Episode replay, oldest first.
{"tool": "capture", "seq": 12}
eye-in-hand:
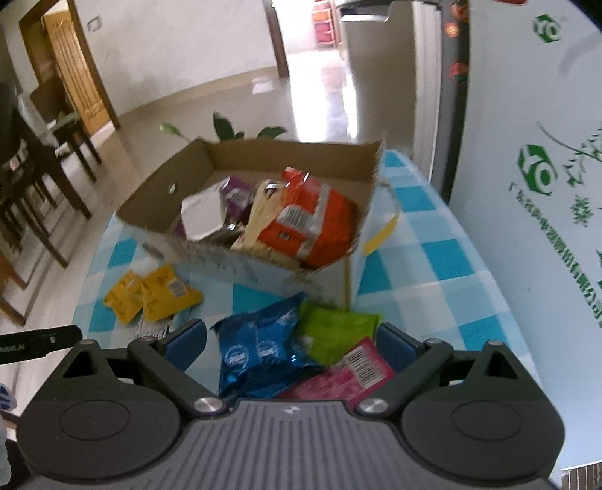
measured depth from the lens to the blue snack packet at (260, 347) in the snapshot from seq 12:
19.1 centimeters.
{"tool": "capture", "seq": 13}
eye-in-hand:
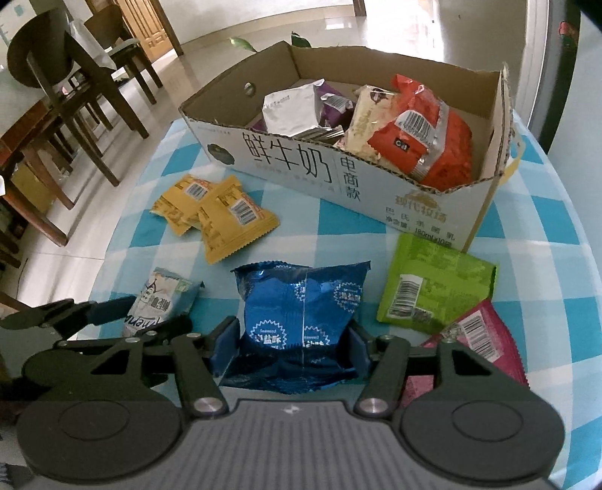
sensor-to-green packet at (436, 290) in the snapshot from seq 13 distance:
16.4 centimeters.
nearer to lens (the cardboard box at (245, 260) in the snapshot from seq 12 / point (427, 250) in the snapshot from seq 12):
The cardboard box at (245, 260) in the snapshot from seq 12.
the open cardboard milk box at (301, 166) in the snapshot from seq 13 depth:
20.9 centimeters.
